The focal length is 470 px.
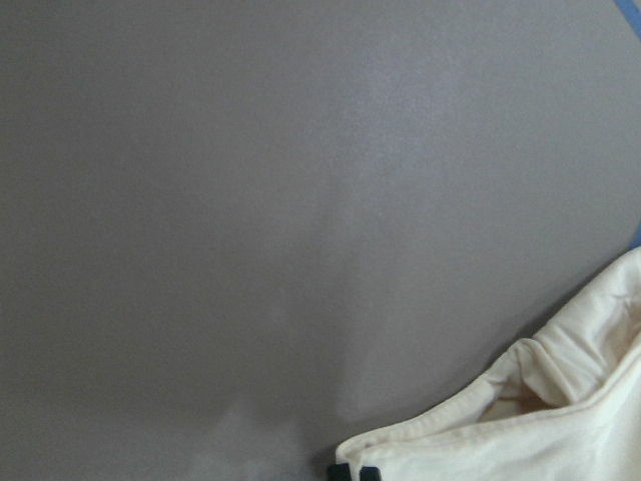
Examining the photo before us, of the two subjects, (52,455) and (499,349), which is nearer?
(52,455)

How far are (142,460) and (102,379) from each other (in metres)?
0.028

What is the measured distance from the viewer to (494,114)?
0.598 feet

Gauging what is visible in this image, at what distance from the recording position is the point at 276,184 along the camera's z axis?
149 millimetres

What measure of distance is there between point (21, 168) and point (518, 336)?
187mm

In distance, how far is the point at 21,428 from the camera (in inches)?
4.83

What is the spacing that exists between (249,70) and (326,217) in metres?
0.052

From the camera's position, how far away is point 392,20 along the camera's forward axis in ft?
0.536

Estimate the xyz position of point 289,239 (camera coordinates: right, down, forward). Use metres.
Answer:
(-0.010, -0.001, 0.152)

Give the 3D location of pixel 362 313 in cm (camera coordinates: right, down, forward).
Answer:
(1.4, 2.5, 16.4)

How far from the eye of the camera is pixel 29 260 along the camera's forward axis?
0.122 meters

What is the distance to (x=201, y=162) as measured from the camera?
0.457 feet

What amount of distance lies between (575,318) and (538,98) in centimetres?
9.3

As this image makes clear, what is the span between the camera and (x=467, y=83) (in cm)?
17.6

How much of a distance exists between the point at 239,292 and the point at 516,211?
0.117 m

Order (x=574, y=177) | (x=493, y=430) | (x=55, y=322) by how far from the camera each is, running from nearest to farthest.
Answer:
(x=55, y=322) → (x=493, y=430) → (x=574, y=177)

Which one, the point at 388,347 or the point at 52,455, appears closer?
the point at 52,455

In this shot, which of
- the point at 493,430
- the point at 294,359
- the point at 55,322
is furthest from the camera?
the point at 493,430

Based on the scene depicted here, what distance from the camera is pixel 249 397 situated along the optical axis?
0.149 metres

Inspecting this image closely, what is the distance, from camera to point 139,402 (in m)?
0.135

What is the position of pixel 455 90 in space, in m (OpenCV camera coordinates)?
(0.050, -0.057, 0.174)

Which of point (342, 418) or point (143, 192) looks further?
point (342, 418)

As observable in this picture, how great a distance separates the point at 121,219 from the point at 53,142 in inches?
1.03
